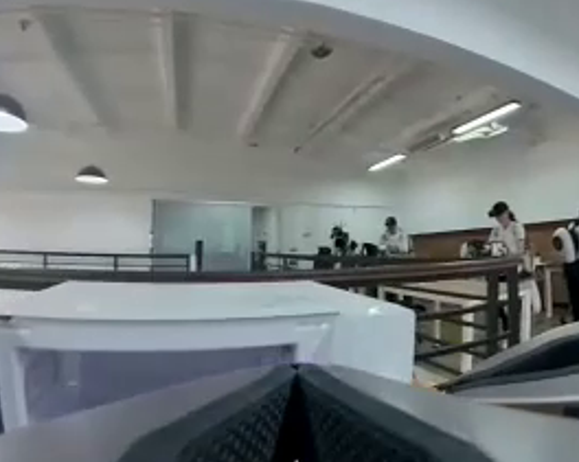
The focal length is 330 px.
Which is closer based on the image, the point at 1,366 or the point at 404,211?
the point at 1,366

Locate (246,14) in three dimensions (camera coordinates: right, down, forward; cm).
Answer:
(-19.3, -96.2, 129.0)

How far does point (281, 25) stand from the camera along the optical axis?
1.37 m

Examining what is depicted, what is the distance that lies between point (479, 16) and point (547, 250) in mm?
3885

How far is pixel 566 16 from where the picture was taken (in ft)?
6.55

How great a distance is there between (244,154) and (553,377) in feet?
17.44

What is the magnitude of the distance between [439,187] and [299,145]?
2.38 meters

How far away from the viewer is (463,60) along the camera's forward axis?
63.05 inches

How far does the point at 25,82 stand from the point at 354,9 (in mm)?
4347

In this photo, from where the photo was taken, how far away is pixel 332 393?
0.10 m

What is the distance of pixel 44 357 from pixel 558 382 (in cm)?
52.4

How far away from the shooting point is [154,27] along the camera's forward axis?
120.77 inches

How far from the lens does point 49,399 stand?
373mm

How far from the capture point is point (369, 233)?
202.83 inches

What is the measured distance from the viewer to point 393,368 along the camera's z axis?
1.065ft

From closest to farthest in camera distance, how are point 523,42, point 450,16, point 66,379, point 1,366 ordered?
point 1,366
point 66,379
point 450,16
point 523,42

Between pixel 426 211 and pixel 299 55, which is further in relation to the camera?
pixel 426 211

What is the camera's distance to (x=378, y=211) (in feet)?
17.01

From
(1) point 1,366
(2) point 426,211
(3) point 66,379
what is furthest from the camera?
(2) point 426,211

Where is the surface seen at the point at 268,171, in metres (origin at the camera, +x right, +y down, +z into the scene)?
(-0.335, -0.945, 5.200)

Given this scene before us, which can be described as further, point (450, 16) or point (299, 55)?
point (299, 55)

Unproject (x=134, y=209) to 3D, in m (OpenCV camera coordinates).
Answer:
(-2.383, -0.321, 4.832)

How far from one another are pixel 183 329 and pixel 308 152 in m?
5.13
